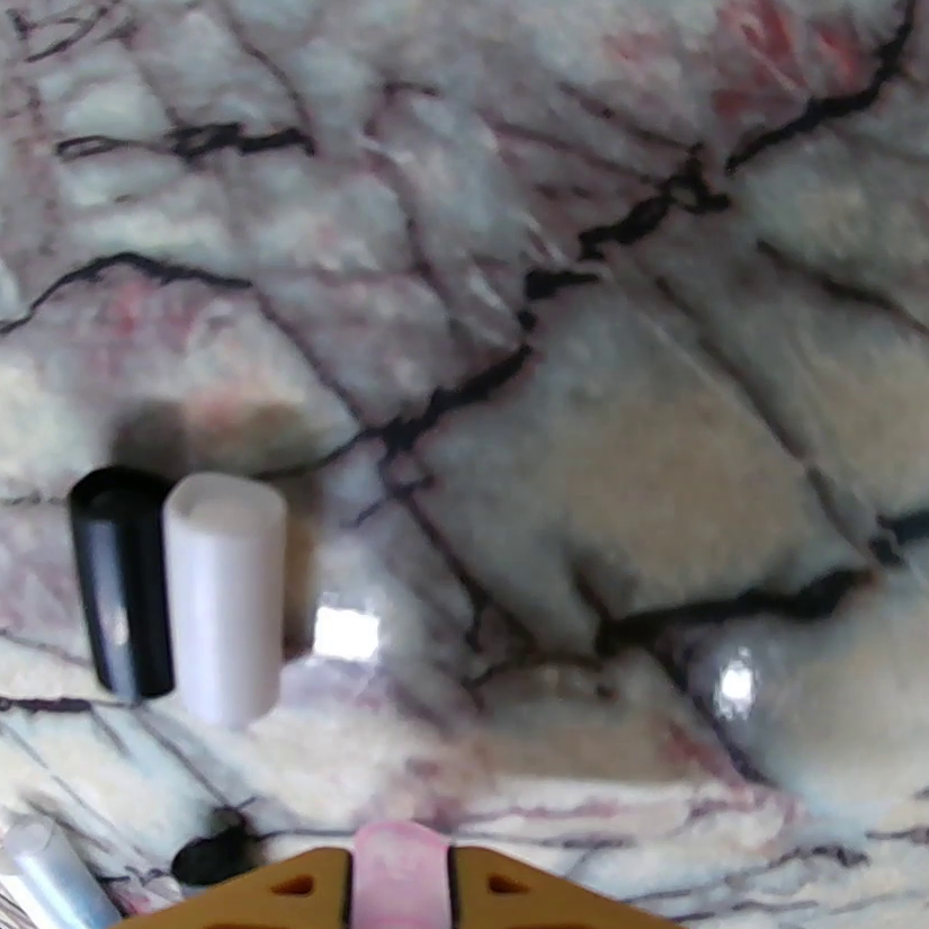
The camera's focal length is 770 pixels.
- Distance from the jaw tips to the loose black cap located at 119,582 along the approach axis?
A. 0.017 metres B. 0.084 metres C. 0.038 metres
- A
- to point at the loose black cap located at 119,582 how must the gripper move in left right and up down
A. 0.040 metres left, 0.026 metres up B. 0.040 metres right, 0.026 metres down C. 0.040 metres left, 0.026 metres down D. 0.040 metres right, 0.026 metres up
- A
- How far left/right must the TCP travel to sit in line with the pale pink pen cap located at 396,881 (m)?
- 0.003 metres left.
